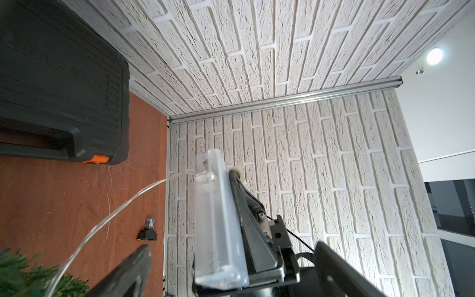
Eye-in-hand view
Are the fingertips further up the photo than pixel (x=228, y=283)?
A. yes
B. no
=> A
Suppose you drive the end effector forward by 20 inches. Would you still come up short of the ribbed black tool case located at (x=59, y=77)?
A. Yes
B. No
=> B
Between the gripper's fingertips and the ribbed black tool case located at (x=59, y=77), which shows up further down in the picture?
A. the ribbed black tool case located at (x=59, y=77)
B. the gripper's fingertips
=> B
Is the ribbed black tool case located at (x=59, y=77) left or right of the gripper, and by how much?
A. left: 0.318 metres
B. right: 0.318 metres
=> A
